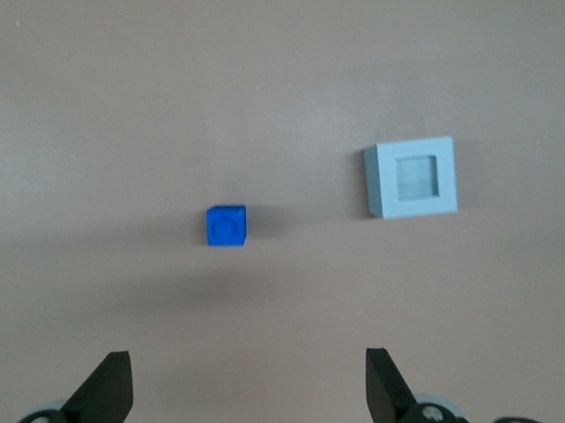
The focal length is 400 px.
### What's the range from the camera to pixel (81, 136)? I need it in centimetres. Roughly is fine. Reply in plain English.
The estimated depth of pixel (81, 136) from the camera is 55 centimetres.

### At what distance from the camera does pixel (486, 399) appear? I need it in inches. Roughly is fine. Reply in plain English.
Pixel (486, 399) has a depth from the camera of 23 inches.

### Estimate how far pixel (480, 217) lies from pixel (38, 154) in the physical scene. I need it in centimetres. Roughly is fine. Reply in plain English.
Pixel (38, 154) and pixel (480, 217) sit about 63 centimetres from each other.

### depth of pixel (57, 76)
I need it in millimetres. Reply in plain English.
The range from the camera to pixel (57, 76) is 542 millimetres.

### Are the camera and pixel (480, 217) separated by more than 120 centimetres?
Nope

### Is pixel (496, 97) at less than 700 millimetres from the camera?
Yep

